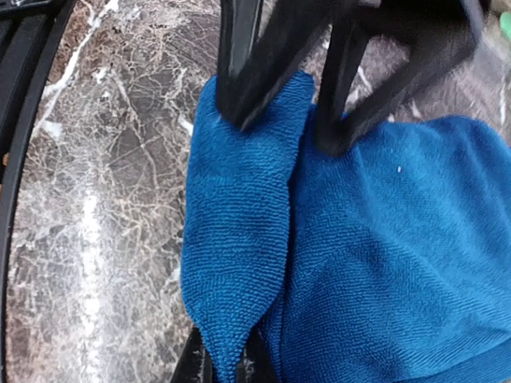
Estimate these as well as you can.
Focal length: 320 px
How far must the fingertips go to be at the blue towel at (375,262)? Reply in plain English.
The blue towel is located 6.2 cm from the end effector's fingertips.
